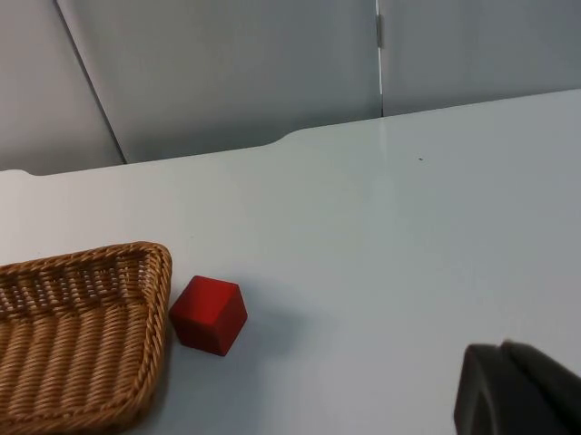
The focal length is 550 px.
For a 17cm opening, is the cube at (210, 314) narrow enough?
Yes
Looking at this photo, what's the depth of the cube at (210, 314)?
About 49.1cm
